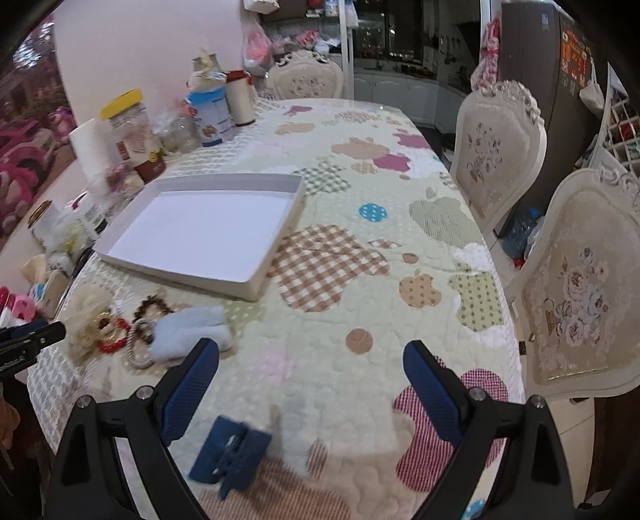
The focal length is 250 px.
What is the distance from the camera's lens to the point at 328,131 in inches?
21.99

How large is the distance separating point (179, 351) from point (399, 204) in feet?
1.140

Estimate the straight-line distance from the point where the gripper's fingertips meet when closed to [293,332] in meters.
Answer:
0.108

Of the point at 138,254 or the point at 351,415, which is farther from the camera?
the point at 138,254

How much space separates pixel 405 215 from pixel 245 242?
0.756 feet

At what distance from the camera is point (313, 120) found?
63.3 centimetres

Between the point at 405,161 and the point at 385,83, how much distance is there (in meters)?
3.023

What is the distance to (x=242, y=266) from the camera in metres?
0.292

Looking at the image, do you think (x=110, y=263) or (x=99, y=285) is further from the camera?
(x=110, y=263)

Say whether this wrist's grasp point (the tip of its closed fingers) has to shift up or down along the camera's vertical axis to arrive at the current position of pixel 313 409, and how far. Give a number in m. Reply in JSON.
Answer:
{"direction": "down", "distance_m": 0.080}

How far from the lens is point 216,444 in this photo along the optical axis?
0.135 meters

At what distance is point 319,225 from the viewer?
325 millimetres

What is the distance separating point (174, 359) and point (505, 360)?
0.334 meters

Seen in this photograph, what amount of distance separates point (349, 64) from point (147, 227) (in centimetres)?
174.9

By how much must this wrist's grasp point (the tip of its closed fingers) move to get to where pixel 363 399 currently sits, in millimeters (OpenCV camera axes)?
(46, 73, 59)

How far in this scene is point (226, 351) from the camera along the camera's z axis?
0.225m

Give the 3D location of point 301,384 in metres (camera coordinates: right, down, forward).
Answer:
(-0.006, 0.098, 0.202)

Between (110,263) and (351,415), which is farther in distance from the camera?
(110,263)

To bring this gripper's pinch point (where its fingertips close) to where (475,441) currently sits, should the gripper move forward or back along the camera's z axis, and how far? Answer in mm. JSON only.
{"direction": "back", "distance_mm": 85}

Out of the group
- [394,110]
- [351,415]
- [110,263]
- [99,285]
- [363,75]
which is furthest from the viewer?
[363,75]

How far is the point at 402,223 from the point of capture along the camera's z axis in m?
0.318

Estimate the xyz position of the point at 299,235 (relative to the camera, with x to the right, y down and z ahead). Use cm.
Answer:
(-1.2, -4.9, 31.6)

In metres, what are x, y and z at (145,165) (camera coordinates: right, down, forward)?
(-0.411, -0.274, 0.472)

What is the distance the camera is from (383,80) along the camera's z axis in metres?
2.306

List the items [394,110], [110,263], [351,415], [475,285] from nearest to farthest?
[351,415]
[475,285]
[110,263]
[394,110]

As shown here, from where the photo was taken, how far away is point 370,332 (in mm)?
227

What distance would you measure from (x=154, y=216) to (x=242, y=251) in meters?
0.235
